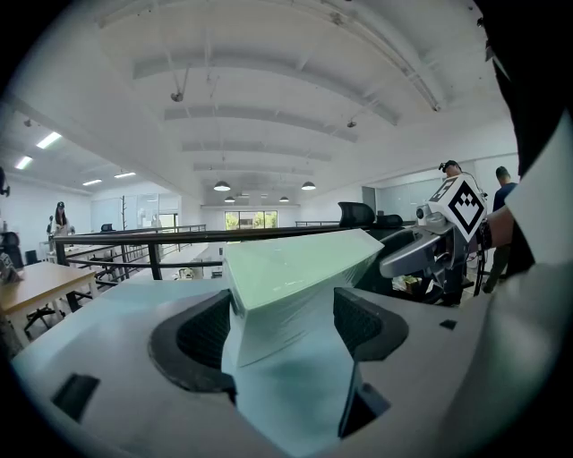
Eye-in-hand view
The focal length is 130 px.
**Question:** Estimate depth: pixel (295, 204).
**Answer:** 719 centimetres.

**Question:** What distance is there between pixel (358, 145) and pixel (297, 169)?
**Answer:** 276 centimetres.

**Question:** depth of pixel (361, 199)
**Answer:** 447 centimetres.

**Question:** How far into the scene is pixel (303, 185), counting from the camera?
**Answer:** 502 centimetres.

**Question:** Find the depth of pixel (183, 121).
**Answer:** 247 centimetres.

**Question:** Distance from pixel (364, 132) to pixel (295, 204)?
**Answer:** 463 centimetres.

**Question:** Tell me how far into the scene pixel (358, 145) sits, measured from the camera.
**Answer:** 404 centimetres.

